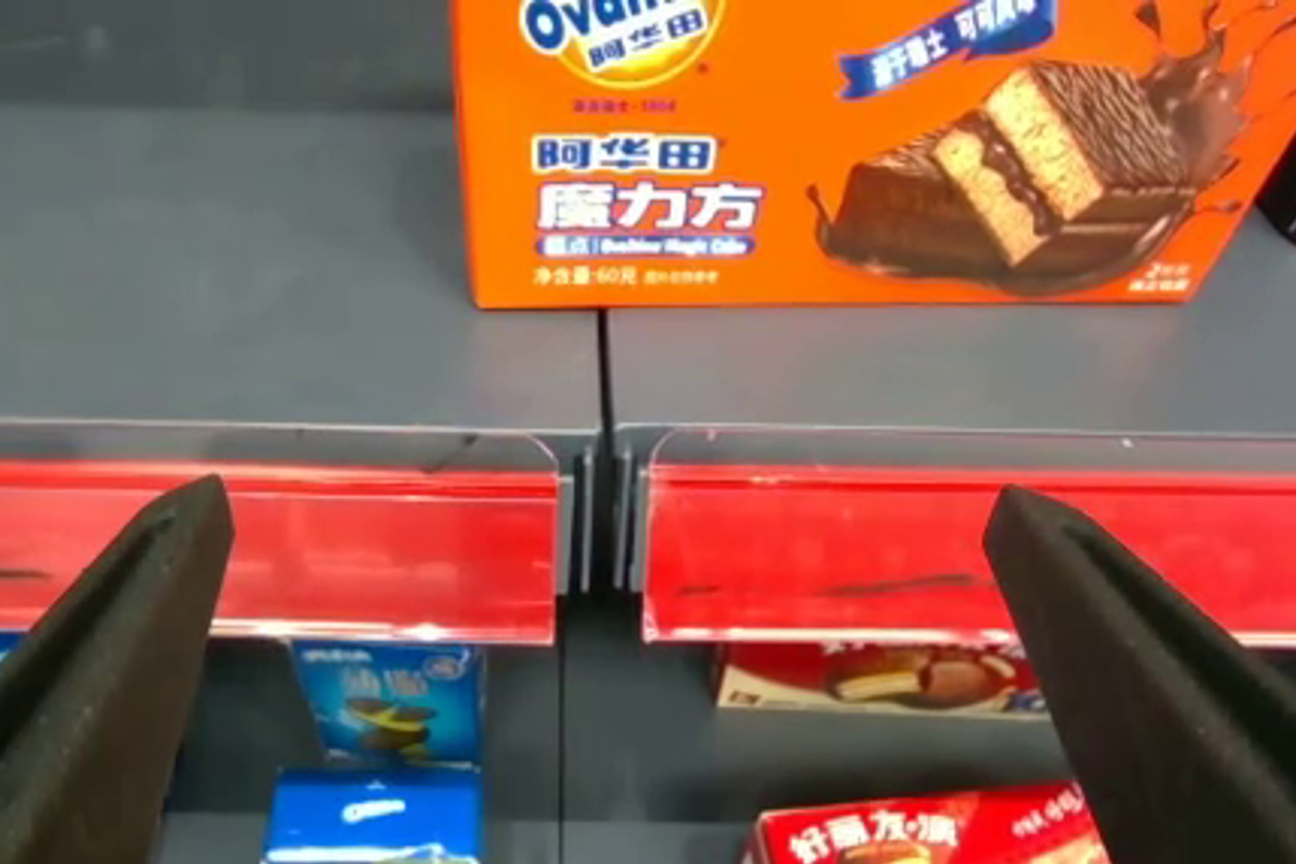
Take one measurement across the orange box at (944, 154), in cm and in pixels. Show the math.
Actual size ≈ 17.5 cm
Edge pixels: (460, 154), (1282, 154)
Size in pixels = 1282 - 460 = 822 px
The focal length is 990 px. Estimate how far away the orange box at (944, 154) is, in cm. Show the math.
Depth = focal length * actual size / size in pixels = 990 * 17.5 / 822 = 21.1 cm
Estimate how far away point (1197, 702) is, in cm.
8.6
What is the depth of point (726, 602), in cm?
22.4
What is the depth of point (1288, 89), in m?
0.198
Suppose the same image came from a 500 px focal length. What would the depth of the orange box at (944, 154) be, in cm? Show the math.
Depth = focal length * actual size / size in pixels = 500 * 17.5 / 822 = 10.6 cm
